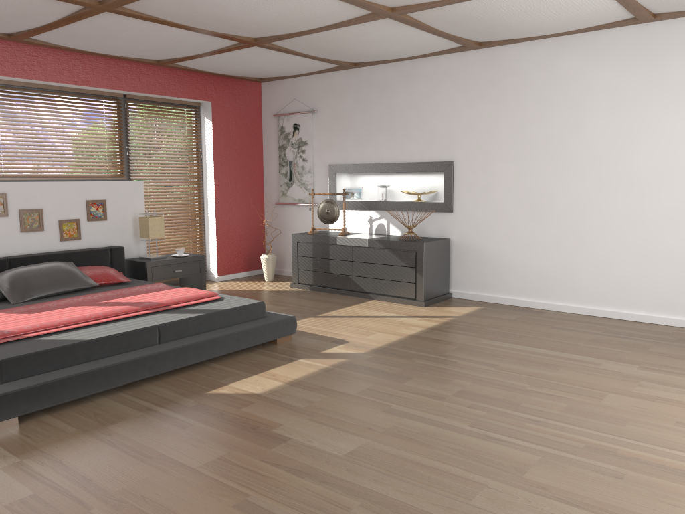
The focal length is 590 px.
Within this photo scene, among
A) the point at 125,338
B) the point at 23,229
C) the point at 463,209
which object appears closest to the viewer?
the point at 125,338

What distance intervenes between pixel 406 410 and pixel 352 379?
0.56 metres

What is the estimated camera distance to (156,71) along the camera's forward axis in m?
6.25

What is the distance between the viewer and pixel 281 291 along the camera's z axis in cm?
644

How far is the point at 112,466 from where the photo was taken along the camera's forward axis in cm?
251

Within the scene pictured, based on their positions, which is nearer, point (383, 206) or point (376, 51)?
point (376, 51)

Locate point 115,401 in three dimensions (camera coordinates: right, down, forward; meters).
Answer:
(-1.25, 0.79, 3.25)

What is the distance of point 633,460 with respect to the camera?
2521 millimetres

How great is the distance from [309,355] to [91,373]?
143 centimetres

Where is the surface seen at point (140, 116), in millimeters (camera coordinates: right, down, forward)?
(-2157, -1506, 6343)

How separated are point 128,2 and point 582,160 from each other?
3781mm

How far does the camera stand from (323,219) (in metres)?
6.55

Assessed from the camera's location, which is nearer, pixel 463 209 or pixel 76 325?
pixel 76 325

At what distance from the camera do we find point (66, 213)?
551 cm

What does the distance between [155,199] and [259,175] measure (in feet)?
4.74

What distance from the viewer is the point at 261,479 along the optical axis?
7.84ft

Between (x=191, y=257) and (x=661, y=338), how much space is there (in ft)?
14.2

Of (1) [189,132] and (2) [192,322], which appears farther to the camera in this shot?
(1) [189,132]

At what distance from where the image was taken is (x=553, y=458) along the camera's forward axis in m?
2.55

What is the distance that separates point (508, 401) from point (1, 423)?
2570 mm

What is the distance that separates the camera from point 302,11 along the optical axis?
4045mm

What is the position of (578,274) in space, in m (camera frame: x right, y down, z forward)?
(2.09, 0.15, 5.23)

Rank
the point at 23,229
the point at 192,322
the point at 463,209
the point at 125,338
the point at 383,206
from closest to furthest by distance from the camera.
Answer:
the point at 125,338 < the point at 192,322 < the point at 23,229 < the point at 463,209 < the point at 383,206
